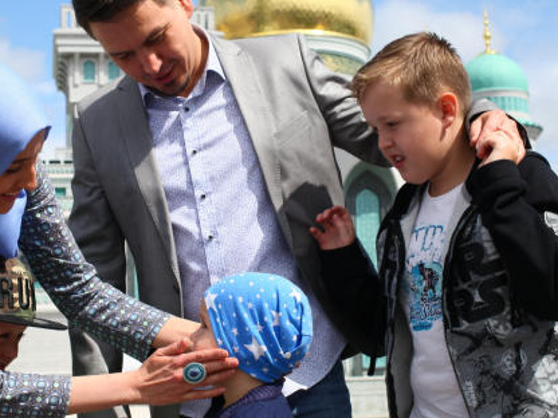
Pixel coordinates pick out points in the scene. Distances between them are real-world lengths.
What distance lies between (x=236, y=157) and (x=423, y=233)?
64 cm

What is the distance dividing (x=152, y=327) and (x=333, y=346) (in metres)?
0.56

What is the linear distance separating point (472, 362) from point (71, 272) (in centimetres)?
115

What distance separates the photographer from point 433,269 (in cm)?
272

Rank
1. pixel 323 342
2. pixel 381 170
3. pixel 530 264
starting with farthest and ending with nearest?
pixel 381 170, pixel 323 342, pixel 530 264

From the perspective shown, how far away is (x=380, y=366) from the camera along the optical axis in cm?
2274

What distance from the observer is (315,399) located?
2.88 metres

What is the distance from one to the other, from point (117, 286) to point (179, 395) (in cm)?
80

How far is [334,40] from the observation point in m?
26.7

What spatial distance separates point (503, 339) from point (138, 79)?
4.28ft

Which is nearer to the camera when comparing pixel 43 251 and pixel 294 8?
pixel 43 251

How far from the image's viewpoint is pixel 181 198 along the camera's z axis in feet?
10.1

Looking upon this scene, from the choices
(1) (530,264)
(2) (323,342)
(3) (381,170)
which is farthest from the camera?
(3) (381,170)

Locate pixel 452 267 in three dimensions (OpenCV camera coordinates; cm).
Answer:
(46, 15, 264)

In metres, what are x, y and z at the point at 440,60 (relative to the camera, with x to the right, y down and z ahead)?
(0.44, -0.40, 2.71)

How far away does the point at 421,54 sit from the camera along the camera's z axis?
270 cm

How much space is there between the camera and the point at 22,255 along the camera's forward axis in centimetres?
294

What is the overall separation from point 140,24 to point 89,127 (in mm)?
554

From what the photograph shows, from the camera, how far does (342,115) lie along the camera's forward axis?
10.4 ft

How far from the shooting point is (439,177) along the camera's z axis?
2.87m

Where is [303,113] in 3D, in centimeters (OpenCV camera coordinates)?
(8, -30, 311)

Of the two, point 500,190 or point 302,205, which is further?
point 302,205

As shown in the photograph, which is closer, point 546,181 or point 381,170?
point 546,181
